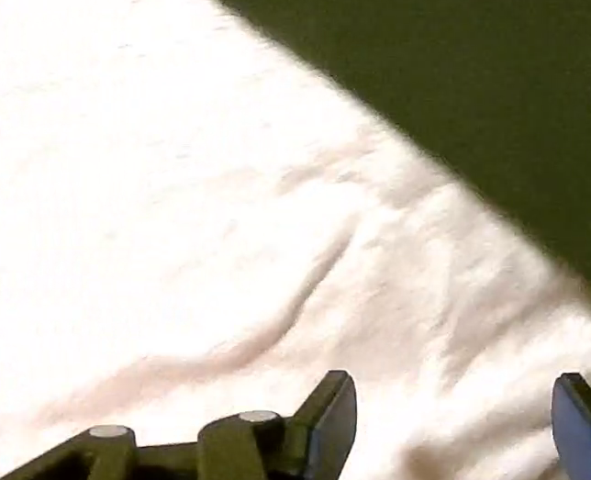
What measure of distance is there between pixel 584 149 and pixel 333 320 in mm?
100

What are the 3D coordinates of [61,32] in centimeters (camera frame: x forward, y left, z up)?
(30.8, 11.6, 9.6)

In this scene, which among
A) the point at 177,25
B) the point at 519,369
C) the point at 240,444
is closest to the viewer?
the point at 240,444

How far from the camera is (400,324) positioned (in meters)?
0.221

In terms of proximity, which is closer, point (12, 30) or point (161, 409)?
point (161, 409)

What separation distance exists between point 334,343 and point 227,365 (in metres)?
0.039

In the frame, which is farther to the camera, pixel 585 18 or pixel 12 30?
pixel 12 30

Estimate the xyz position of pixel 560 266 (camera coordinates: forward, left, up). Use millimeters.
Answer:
(210, -84, -9)

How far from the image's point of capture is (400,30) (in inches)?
9.43

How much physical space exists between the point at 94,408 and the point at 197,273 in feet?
0.221

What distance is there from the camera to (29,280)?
0.278 meters

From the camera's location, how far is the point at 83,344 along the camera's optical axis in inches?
10.25

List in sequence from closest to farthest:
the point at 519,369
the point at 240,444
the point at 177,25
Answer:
1. the point at 240,444
2. the point at 519,369
3. the point at 177,25

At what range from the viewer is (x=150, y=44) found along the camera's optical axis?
0.285m

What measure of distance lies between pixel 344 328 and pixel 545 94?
10.2 centimetres

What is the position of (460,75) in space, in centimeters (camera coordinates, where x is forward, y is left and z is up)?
(22.7, -5.5, 5.6)

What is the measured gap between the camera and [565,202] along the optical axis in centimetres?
20.8

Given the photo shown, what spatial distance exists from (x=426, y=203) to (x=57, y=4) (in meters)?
0.214

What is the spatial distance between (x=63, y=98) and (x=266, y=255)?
0.427ft

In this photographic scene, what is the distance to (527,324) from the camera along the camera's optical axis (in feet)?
0.690

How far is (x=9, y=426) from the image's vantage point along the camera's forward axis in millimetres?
266

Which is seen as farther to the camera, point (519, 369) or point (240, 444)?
point (519, 369)

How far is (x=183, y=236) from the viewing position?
0.837 feet
